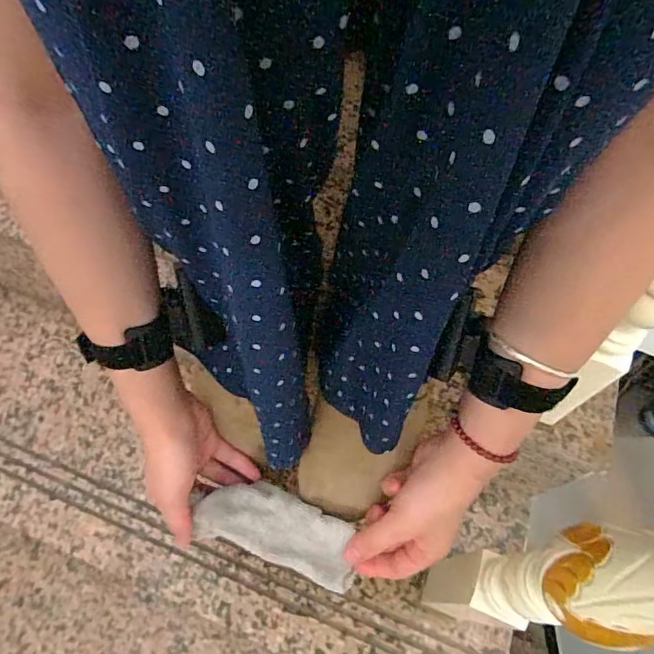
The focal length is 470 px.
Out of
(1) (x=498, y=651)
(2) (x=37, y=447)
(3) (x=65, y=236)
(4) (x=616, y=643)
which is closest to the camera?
(4) (x=616, y=643)

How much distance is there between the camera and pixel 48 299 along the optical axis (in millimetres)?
665

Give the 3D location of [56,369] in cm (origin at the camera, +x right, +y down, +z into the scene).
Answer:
(-36.2, 5.7, 62.7)

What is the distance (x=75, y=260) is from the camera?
0.901 ft

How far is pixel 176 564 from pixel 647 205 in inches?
21.25

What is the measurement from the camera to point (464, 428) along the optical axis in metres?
0.34

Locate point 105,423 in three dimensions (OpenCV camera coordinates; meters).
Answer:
(-0.281, 0.122, 0.596)

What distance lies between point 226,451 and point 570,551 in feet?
1.02

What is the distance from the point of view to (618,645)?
0.22 metres

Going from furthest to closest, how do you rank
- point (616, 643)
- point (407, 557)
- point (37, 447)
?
point (37, 447) → point (407, 557) → point (616, 643)

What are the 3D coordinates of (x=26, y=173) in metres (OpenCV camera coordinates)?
(-0.156, -0.080, 0.244)

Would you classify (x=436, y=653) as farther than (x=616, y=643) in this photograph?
Yes

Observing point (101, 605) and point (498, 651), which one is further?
point (101, 605)

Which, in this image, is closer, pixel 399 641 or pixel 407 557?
pixel 407 557

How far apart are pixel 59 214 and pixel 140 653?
2.045 feet

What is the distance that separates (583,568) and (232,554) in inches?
15.95

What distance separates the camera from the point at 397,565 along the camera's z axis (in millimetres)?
389

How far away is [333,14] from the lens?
0.22 metres

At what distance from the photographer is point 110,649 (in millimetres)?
624

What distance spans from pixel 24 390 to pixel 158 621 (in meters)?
0.36

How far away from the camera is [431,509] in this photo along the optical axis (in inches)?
13.74

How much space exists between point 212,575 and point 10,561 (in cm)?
36.4

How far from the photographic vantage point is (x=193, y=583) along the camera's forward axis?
512 mm
